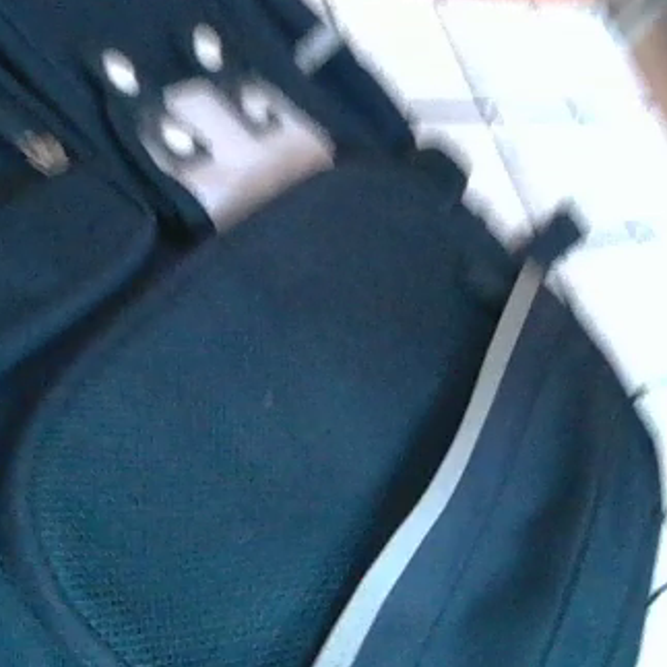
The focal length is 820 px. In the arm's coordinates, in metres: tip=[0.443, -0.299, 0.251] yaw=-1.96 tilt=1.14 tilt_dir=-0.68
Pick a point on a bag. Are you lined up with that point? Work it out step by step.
Bag: at (62, 232)
Going straight down, the gripper lands at: (39, 648)
Offset right in the picture: about -0.013 m, after correcting for the viewing angle (in raw pixels, the point is right of the landing spot)
Offset up in the picture: about 0.113 m
Picture right, in the arm's axes = (cos(yaw), sin(yaw)) = (cos(-1.96), sin(-1.96)) = (-0.379, -0.925)
Picture up, in the arm's axes = (-sin(yaw), cos(yaw)) = (0.925, -0.379)
Move = offset right * picture right + offset up * picture up = -0.013 * (-0.379, -0.925) + 0.113 * (0.925, -0.379) = (0.109, -0.031) m
Target = tip + move = (0.443, -0.299) + (0.109, -0.031) = (0.552, -0.330) m
Distance to move = sqrt(0.109^2 + (-0.031)^2) = 0.113 m
Lined up (within 0.02 m)? 0.113 >= 0.02, so no
